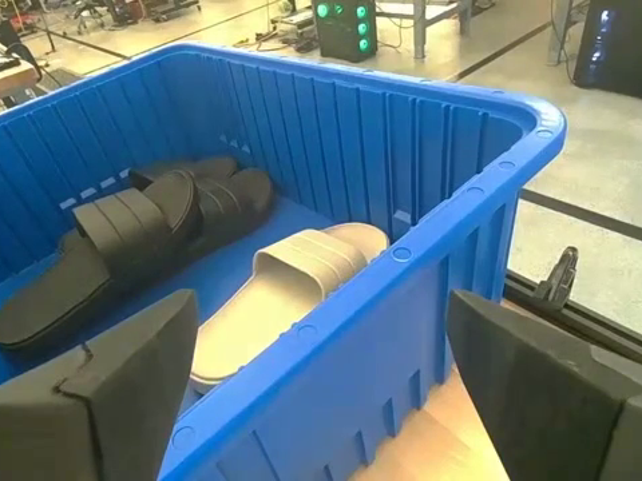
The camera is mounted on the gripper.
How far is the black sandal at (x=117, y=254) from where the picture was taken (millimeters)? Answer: about 442mm
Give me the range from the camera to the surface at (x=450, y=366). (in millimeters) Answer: about 375mm
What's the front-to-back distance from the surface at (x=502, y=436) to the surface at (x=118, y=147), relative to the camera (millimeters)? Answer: about 528mm
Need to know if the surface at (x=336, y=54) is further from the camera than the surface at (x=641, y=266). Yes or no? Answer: yes
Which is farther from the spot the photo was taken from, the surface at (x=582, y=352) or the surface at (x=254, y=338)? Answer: the surface at (x=254, y=338)
